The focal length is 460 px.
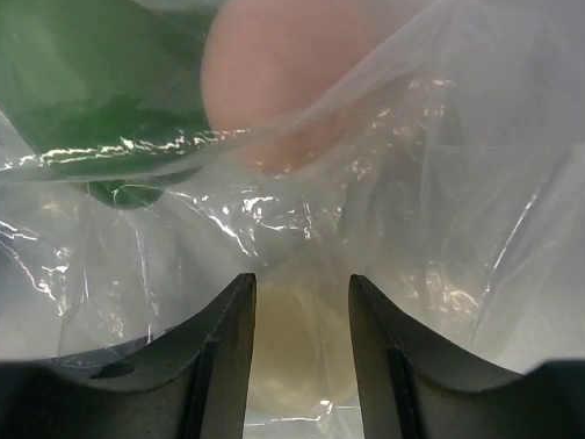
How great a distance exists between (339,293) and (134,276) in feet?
0.281

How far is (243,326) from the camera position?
0.383 feet

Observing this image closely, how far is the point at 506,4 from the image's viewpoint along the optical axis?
114mm

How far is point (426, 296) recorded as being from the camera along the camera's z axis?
0.493 feet

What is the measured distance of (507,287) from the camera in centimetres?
13.9

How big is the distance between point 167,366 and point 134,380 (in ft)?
0.036

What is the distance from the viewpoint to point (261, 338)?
0.516 ft

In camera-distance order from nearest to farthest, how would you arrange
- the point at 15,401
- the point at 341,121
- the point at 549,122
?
the point at 15,401
the point at 549,122
the point at 341,121

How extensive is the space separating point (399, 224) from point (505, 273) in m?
0.036

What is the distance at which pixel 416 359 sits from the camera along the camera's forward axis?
7.8cm

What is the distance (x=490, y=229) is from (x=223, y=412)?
0.094 metres

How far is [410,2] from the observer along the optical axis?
126 mm

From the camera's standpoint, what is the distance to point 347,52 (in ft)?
0.447

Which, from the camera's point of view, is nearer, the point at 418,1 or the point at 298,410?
the point at 418,1

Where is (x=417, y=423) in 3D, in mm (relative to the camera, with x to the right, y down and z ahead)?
(17, 27, 60)

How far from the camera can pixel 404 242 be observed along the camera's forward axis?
149mm

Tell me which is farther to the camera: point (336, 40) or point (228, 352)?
point (336, 40)

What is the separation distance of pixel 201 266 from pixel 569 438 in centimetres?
15.0

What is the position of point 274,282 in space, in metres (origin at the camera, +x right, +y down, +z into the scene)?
(-0.006, 0.022, 0.161)

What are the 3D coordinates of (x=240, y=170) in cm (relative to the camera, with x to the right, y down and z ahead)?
(-1.8, -1.7, 15.8)

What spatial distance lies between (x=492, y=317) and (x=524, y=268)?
21mm

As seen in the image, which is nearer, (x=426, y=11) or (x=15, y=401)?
(x=15, y=401)

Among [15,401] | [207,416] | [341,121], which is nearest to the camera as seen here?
[15,401]
